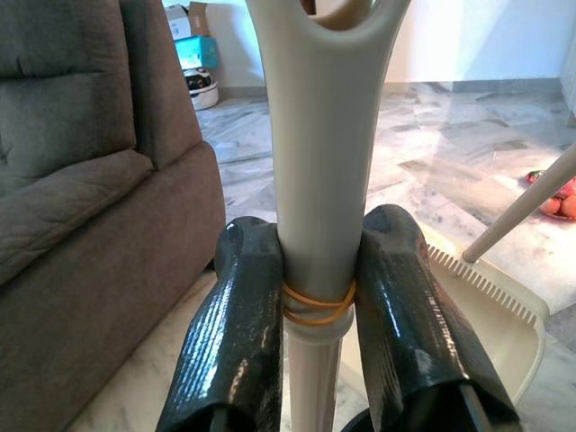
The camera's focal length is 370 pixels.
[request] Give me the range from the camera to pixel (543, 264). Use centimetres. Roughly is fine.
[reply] 105 cm
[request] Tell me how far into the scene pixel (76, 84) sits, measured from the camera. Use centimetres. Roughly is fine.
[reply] 79 cm
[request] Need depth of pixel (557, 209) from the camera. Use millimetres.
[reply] 1184 mm
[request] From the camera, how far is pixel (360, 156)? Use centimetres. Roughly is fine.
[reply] 7 cm
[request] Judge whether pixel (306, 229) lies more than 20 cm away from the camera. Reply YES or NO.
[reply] NO
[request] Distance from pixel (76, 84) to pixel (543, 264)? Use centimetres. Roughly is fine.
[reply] 129 cm
